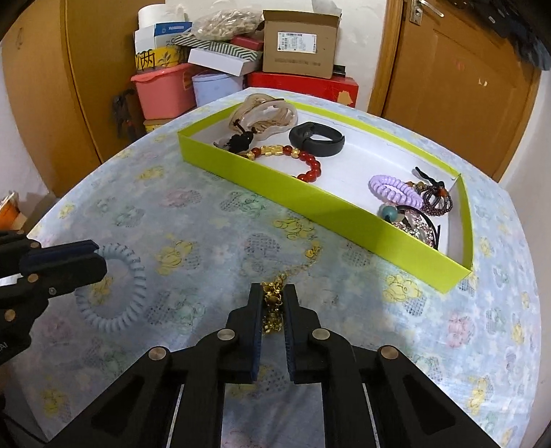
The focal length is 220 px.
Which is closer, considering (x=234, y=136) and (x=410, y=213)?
(x=410, y=213)

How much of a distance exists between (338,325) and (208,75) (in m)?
0.799

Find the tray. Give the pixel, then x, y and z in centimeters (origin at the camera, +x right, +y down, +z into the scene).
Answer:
(308, 195), at (2.3, -1.9, 15.1)

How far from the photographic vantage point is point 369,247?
0.480 feet

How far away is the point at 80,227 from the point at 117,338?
125 mm

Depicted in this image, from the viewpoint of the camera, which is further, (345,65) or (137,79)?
(345,65)

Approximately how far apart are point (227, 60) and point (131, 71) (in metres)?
0.408

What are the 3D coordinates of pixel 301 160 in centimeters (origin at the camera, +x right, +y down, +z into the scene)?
(2.6, -6.4, 21.9)

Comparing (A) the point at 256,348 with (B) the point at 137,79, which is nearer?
(A) the point at 256,348

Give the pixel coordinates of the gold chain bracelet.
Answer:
(272,304)

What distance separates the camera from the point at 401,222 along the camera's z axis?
15.3 centimetres

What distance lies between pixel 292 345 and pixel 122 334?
10.5cm

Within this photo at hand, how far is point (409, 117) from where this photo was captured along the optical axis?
2.484 ft

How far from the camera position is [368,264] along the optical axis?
142 millimetres

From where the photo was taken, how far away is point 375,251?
0.145 metres

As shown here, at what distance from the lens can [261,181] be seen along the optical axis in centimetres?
16.9

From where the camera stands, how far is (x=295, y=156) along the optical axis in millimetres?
216

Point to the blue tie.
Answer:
[124, 286]

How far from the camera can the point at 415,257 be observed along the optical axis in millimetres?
125

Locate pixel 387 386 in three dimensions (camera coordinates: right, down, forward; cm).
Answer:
(3.5, 4.9, 4.8)
